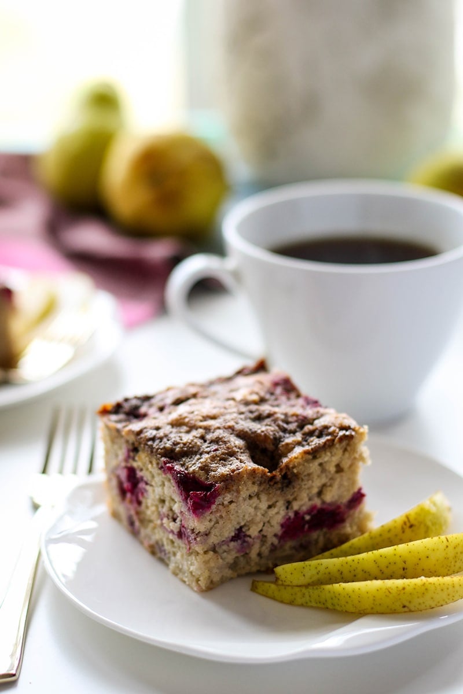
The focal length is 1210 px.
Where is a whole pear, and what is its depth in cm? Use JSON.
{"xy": [162, 184], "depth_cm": 59.9}
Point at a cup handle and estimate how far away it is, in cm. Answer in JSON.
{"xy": [187, 284], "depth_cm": 49.1}
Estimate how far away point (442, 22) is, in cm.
59.4
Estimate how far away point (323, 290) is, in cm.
43.5
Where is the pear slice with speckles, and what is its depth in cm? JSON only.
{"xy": [400, 528], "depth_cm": 37.8}
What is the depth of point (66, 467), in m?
0.437
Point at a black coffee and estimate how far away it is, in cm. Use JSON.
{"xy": [355, 250], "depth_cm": 48.5}
